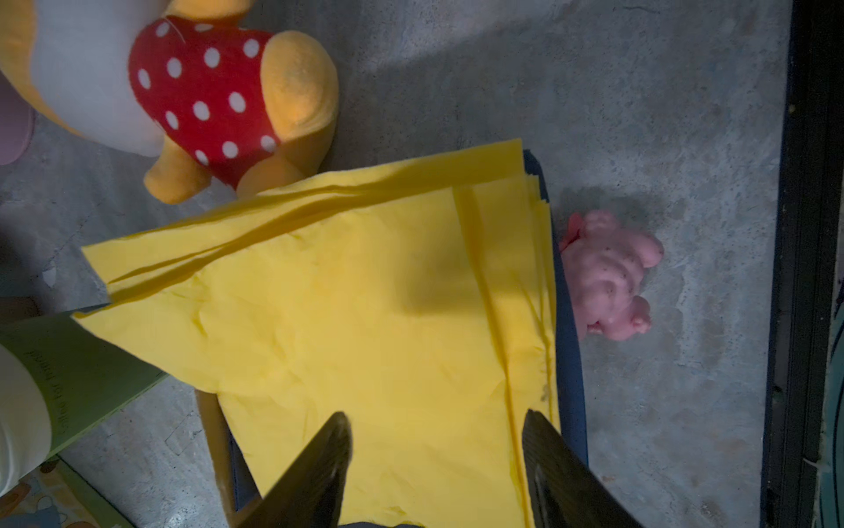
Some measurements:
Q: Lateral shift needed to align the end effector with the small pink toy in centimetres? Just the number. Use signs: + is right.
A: +9.1
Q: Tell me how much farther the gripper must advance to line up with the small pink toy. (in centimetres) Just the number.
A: 7.6
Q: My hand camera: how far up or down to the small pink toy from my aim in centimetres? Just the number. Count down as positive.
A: -2.1
